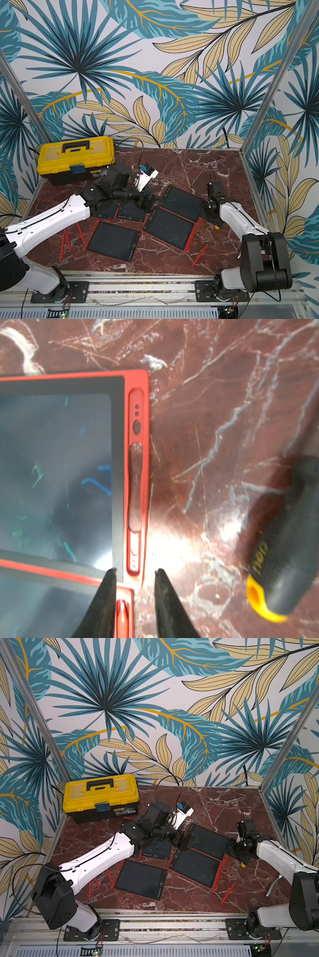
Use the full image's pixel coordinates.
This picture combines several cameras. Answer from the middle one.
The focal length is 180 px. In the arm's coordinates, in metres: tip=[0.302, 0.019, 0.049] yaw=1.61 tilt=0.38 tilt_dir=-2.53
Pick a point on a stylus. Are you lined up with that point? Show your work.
Stylus: pixel (122, 613)
Where the gripper would land: (146, 542)
Gap right in the picture ≈ -0.018 m
Gap up in the picture ≈ -0.060 m
Picture right, in the arm's axes = (cos(yaw), sin(yaw)) = (cos(1.61), sin(1.61)) = (-0.039, 0.999)
Picture up, in the arm's axes = (-sin(yaw), cos(yaw)) = (-0.999, -0.039)
Move = gap right × picture right + gap up × picture up = -0.018 × (-0.039, 0.999) + (-0.060) × (-0.999, -0.039) = (0.061, -0.016) m
Goal = tip + move = (0.302, 0.019) + (0.061, -0.016) = (0.363, 0.003) m
Distance to move = √(0.061² + (-0.016)²) = 0.063 m
Lined up (within 0.02 m)? 0.063 ≥ 0.02, so no
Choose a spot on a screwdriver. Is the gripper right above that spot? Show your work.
Screwdriver: pixel (292, 539)
Where the gripper would land: (146, 542)
Gap right in the picture ≈ 0.079 m
Gap up in the picture ≈ 0.021 m
Picture right, in the arm's axes = (cos(yaw), sin(yaw)) = (cos(1.61), sin(1.61)) = (-0.039, 0.999)
Picture up, in the arm's axes = (-sin(yaw), cos(yaw)) = (-0.999, -0.039)
Move = gap right × picture right + gap up × picture up = 0.079 × (-0.039, 0.999) + 0.021 × (-0.999, -0.039) = (-0.024, 0.078) m
Goal = tip + move = (0.302, 0.019) + (-0.024, 0.078) = (0.278, 0.097) m
Distance to move = √((-0.024)² + 0.078²) = 0.082 m
Lined up (within 0.02 m)? 0.082 ≥ 0.02, so no
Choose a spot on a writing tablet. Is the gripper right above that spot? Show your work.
Writing tablet: pixel (16, 598)
Where the gripper would land: (146, 542)
Gap right in the picture ≈ -0.122 m
Gap up in the picture ≈ -0.067 m
Picture right, in the arm's axes = (cos(yaw), sin(yaw)) = (cos(1.61), sin(1.61)) = (-0.039, 0.999)
Picture up, in the arm's axes = (-sin(yaw), cos(yaw)) = (-0.999, -0.039)
Move = gap right × picture right + gap up × picture up = -0.122 × (-0.039, 0.999) + (-0.067) × (-0.999, -0.039) = (0.072, -0.119) m
Goal = tip + move = (0.302, 0.019) + (0.072, -0.119) = (0.374, -0.100) m
Distance to move = √(0.072² + (-0.119)²) = 0.139 m
Lined up (within 0.02 m)? 0.139 ≥ 0.02, so no
